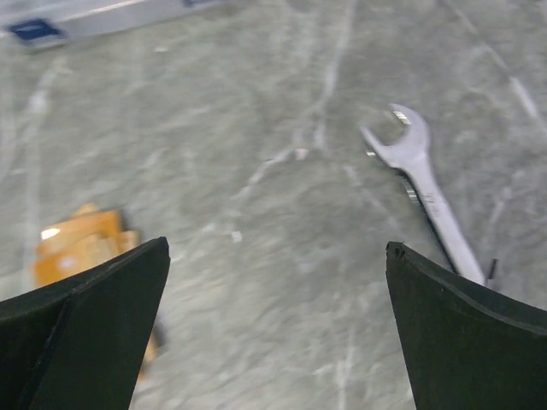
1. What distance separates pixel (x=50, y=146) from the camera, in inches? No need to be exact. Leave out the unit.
11
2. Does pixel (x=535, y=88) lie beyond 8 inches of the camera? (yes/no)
Yes.
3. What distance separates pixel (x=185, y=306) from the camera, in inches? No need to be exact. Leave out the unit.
10
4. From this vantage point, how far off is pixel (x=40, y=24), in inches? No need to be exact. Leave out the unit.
10
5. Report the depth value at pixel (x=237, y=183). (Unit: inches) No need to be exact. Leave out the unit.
10
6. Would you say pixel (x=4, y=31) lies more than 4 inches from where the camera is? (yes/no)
Yes.
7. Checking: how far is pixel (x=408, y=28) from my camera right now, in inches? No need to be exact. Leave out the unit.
10
